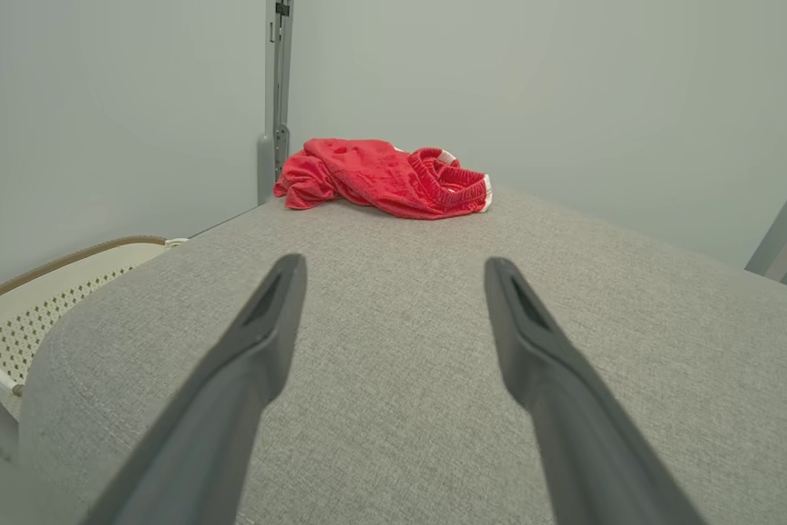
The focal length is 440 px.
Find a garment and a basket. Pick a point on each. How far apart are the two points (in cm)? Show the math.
Garment: at (382, 179), depth: about 43.2 cm
Basket: at (45, 306), depth: about 62.8 cm
Offset in the image plane: about 50.9 cm
Depth offset = 62.8 - 43.2 = 19.6 cm
Distance = sqrt(offset in the image plane^2 + depth offset^2) = sqrt(50.9^2 + 19.6^2) = 54.5 cm
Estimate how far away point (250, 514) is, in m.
0.211
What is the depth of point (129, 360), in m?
0.272
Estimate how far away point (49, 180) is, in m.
0.594
